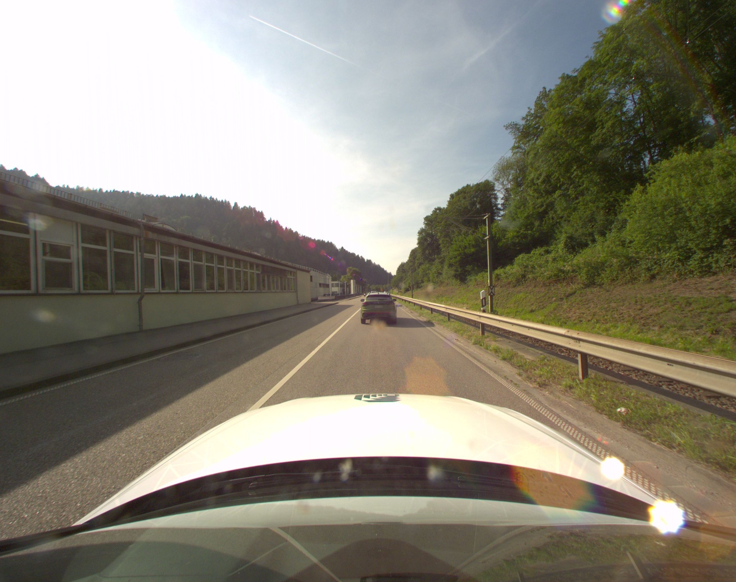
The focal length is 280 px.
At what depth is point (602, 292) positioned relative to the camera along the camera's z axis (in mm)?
16252

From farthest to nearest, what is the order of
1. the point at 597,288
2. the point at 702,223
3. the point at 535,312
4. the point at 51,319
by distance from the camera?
the point at 535,312 > the point at 597,288 > the point at 702,223 > the point at 51,319

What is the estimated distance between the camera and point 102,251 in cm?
1027

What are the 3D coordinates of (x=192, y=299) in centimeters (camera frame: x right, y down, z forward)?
(-884, 48, 1345)

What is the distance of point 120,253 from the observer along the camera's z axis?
10.2 meters

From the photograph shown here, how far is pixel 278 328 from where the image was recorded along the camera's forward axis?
1159 cm

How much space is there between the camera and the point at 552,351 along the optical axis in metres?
5.99

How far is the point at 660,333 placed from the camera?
10317 millimetres

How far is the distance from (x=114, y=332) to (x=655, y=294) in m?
22.1

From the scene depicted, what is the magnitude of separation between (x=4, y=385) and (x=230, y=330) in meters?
6.22

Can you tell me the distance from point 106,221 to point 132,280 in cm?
220

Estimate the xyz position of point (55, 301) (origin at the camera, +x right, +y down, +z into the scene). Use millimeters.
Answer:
(-8917, 340, 7735)

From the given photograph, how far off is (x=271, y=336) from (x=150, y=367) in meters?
3.93

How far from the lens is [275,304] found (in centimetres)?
2422

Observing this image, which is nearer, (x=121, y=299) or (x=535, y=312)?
(x=121, y=299)

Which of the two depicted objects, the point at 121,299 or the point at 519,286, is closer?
the point at 121,299

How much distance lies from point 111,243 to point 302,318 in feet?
28.5

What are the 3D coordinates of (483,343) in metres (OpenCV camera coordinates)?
(2.85, 1.38, 7.13)

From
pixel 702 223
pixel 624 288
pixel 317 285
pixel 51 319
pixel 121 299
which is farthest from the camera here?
pixel 317 285

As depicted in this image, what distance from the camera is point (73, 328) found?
321 inches

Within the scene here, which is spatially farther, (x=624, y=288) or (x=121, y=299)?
(x=624, y=288)

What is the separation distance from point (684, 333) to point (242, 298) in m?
21.5

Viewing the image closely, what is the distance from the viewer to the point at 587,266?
752 inches
